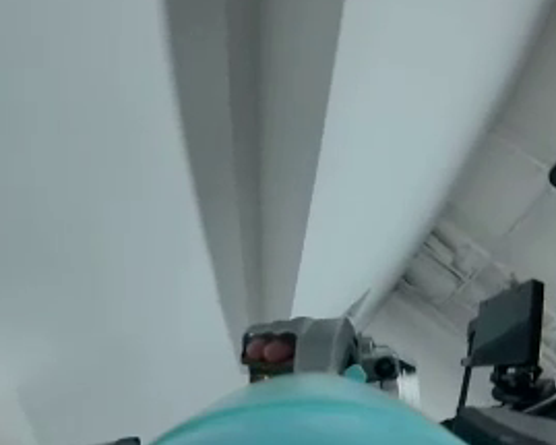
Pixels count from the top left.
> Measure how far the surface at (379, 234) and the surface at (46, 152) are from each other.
~106.3 centimetres
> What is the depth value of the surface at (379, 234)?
~115.6 centimetres
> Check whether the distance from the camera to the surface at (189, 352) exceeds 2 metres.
Nope
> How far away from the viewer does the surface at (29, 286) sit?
~43.8 centimetres
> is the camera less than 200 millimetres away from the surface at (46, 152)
Nope
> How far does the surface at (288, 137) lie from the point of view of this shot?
~56.2 centimetres
